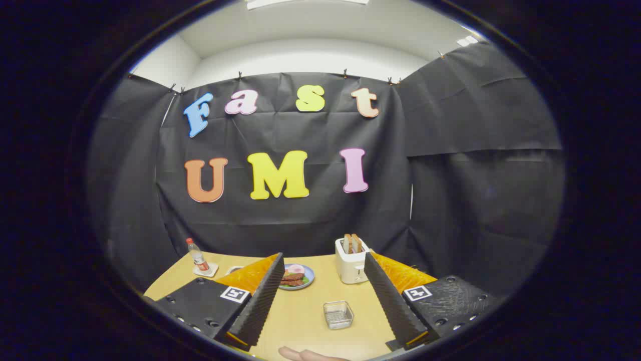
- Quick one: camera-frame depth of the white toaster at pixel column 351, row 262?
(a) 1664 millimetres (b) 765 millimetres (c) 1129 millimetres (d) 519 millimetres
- d
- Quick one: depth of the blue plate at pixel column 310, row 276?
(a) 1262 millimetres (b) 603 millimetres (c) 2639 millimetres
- b
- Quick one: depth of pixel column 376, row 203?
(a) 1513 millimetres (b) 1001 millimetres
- b
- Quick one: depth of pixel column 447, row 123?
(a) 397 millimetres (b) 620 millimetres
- b
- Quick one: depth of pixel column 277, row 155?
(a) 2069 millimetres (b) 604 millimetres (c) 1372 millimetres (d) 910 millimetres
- d
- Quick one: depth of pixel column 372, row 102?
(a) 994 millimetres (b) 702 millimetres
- a
